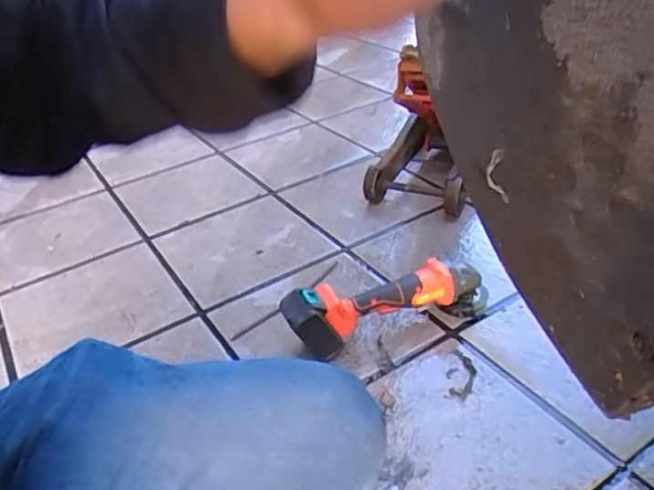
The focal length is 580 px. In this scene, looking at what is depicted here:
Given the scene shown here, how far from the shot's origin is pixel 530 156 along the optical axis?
40.0 cm

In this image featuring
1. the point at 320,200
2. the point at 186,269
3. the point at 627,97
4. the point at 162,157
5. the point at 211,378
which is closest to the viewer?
the point at 627,97

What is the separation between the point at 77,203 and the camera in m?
1.474

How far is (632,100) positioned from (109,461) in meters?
0.384

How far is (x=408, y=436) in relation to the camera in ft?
2.732

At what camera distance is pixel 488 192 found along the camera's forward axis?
1.681 feet

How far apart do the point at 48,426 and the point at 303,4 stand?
1.134 feet

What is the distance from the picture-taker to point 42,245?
139.0 centimetres

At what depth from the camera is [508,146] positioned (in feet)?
1.431

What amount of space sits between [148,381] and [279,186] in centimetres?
110.4

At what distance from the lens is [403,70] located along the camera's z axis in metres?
1.254

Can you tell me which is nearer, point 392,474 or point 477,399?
point 392,474

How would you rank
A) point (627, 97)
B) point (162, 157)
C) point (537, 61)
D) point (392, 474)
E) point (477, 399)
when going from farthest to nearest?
1. point (162, 157)
2. point (477, 399)
3. point (392, 474)
4. point (537, 61)
5. point (627, 97)

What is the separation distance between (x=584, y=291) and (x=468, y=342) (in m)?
0.622

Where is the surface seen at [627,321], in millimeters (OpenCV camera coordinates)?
(177, 45, 341)

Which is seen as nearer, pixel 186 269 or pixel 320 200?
pixel 186 269

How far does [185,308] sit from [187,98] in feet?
2.793

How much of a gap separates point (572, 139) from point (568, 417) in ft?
1.991

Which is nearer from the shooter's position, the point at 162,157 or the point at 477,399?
the point at 477,399

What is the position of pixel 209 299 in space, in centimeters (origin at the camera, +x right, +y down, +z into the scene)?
(-23.1, 10.8, 115.2)

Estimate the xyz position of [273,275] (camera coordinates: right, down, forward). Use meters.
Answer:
(-0.110, 0.062, 1.183)

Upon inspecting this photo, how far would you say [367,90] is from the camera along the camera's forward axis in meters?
2.027

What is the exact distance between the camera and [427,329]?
1.020 metres
